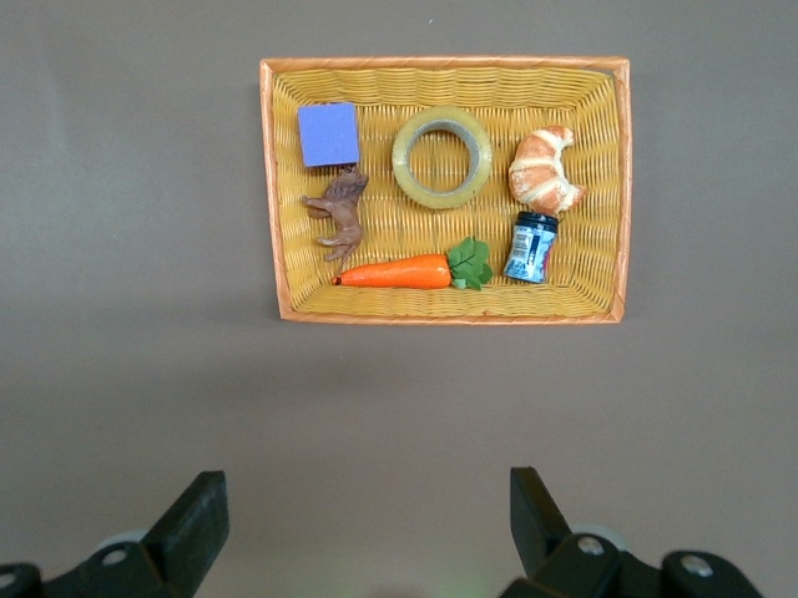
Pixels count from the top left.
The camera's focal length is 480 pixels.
Cutting away the image from the top down, is the yellowish translucent tape roll gone before the orange carrot at pixel column 419, row 270?
Yes

Which would hide a smaller part of the camera image when carried close to the lens, the yellow wicker tray at pixel column 516, row 94 or the yellowish translucent tape roll?
The yellowish translucent tape roll

Is the list [the yellowish translucent tape roll, the purple cube at pixel column 328, row 125] already sorted by image x from smallest to largest, with x growing rightward?
No

Picture this frame reflected across its horizontal center line. On which side of the yellowish translucent tape roll, left or right, does the purple cube at pixel column 328, row 125 land?
Left

